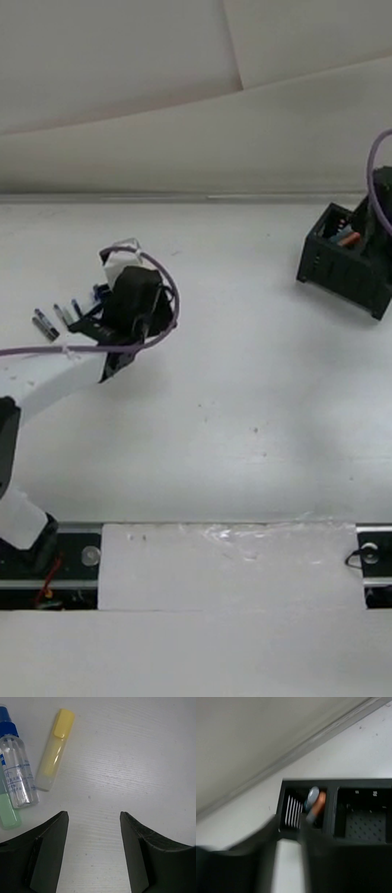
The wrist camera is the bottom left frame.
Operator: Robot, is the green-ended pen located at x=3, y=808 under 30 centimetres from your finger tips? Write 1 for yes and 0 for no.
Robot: 1
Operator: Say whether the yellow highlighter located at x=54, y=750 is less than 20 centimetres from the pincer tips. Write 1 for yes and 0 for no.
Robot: 1
